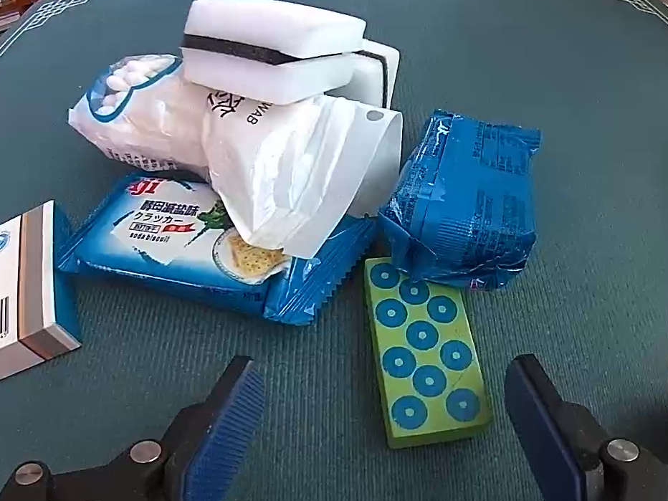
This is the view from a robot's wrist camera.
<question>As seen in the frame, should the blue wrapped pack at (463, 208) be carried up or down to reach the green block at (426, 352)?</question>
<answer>Down.</answer>
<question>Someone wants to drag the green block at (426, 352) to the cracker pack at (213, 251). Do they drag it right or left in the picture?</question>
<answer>Left.</answer>
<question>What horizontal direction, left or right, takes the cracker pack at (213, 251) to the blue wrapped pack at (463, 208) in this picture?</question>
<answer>Right.</answer>
